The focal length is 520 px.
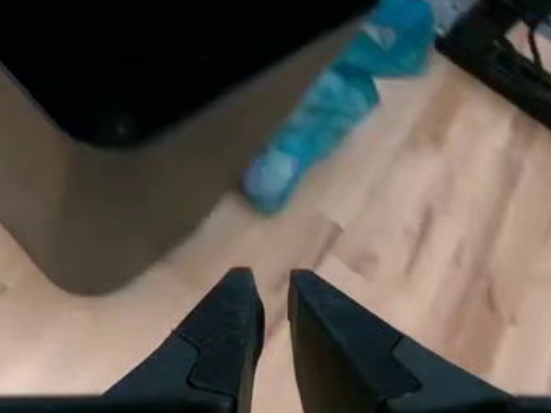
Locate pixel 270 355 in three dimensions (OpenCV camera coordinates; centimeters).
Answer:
(-0.5, 11.4, 40.0)

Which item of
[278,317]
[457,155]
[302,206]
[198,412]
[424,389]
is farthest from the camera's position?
[457,155]

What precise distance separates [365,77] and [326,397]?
1.507ft

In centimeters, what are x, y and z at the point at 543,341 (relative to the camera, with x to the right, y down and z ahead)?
(24.7, 12.5, 50.4)

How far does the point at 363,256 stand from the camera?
0.480m

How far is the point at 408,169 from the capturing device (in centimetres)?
55.7

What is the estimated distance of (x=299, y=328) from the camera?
0.308 feet

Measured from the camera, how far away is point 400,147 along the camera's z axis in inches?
22.44

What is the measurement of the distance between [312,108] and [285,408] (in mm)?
251

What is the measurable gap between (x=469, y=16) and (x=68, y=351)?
578mm

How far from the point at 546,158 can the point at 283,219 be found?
37.0cm

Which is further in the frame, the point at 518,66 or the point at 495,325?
the point at 518,66

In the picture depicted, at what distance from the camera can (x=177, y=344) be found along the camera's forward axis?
0.071 meters

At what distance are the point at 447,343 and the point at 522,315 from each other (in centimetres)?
9.7

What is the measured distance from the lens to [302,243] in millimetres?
462

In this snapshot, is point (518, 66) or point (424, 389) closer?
point (424, 389)

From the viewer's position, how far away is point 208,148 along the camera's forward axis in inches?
9.40

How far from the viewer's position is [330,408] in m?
0.078

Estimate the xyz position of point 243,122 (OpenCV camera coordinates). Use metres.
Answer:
(-0.016, -0.040, 0.249)

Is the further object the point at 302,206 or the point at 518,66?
the point at 518,66

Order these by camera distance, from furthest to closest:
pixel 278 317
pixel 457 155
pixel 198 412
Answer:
pixel 457 155 → pixel 278 317 → pixel 198 412

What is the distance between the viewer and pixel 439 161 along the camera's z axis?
579 mm

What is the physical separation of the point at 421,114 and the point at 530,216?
160 millimetres
